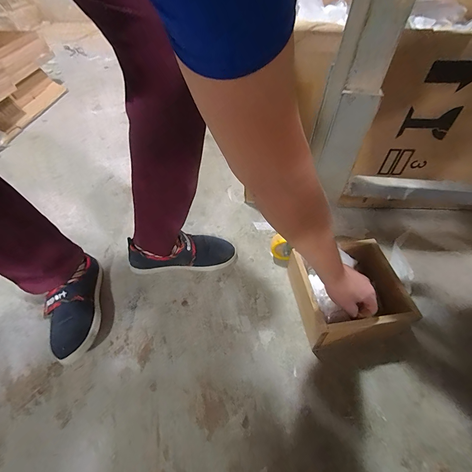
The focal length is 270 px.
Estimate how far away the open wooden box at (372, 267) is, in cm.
56.0
